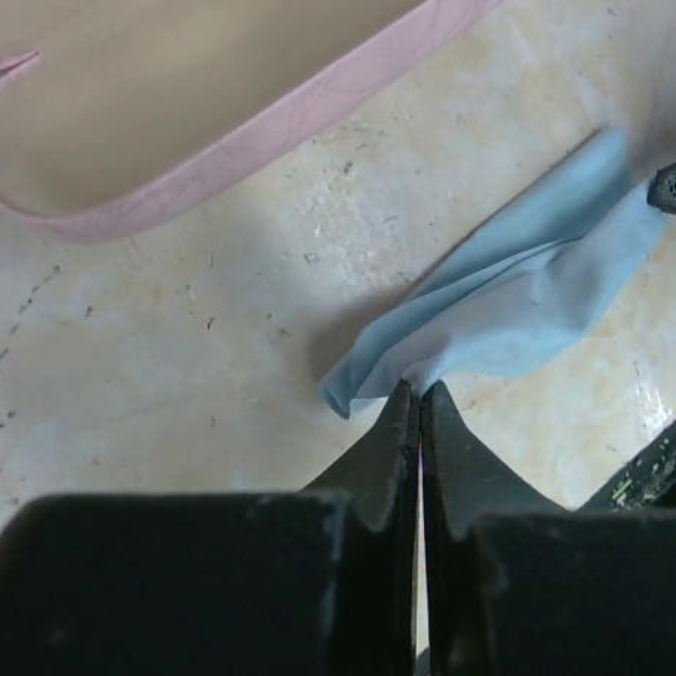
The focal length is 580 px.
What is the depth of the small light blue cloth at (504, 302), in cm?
18.9
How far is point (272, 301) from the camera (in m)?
0.16
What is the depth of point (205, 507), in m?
0.03
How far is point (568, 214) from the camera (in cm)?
20.1
